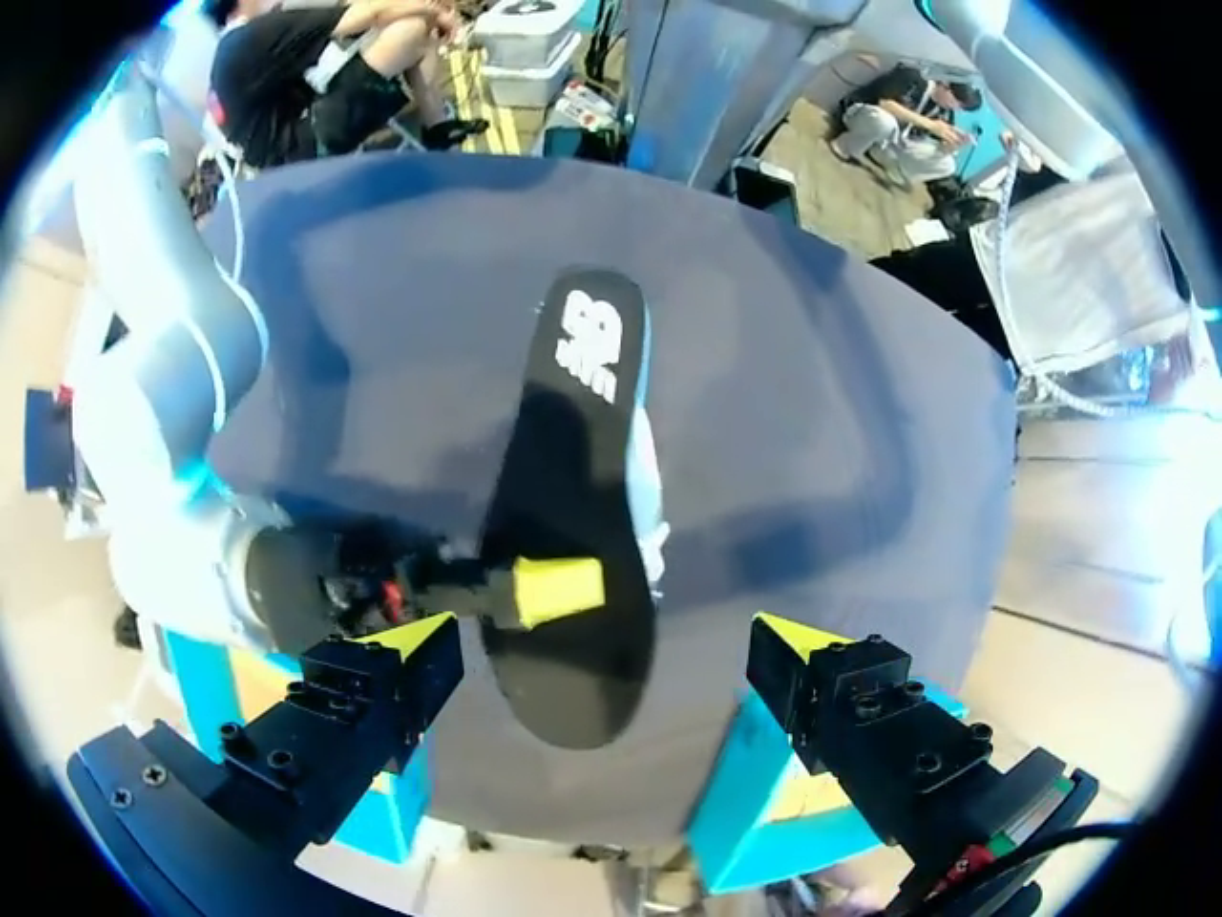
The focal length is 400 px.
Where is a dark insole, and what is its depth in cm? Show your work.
Position in the image: (569, 677)
Edge pixels: (488, 511), (630, 508)
Size in the image = √((630 - 488)² + (511 - 508)²) = 142 px
Physical size ≈ 6.6 cm
Depth = focal length × physical size / size in the image = 400 × 6.6 / 142 = 18.6 cm
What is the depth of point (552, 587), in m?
0.168
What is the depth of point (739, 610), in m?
0.448
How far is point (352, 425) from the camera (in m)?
0.404
